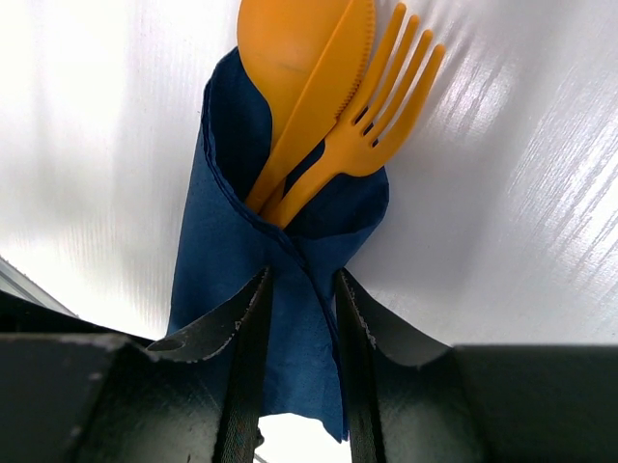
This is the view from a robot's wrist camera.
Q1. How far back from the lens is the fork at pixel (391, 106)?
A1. About 11.9 cm

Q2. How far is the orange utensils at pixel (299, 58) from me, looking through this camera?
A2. About 11.8 cm

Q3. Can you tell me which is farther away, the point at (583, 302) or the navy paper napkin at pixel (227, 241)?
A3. The navy paper napkin at pixel (227, 241)

